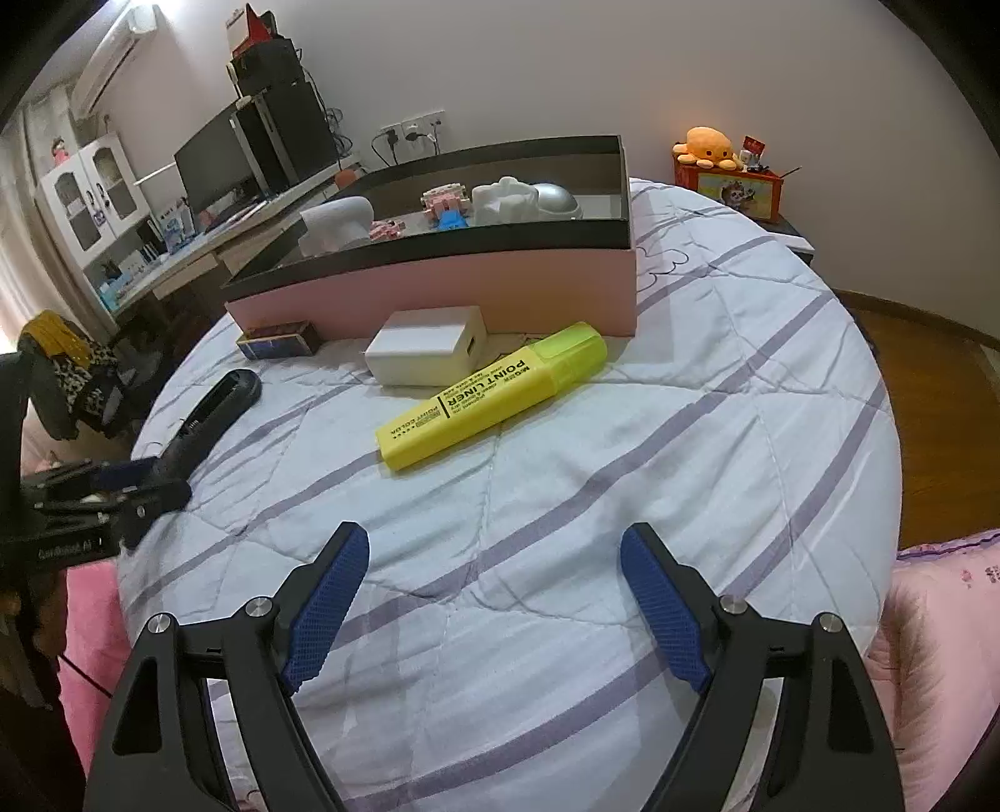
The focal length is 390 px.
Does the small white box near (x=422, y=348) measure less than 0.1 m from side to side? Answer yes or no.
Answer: yes
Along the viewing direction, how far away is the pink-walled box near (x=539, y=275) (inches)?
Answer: about 6.4 in
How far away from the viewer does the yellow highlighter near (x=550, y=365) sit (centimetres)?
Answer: about 15.2 cm
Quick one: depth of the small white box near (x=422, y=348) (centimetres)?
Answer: about 17.0 cm
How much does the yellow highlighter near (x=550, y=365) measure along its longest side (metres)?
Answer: about 0.102 m
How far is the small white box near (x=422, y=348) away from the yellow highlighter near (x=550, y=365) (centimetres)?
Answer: about 5.9 cm
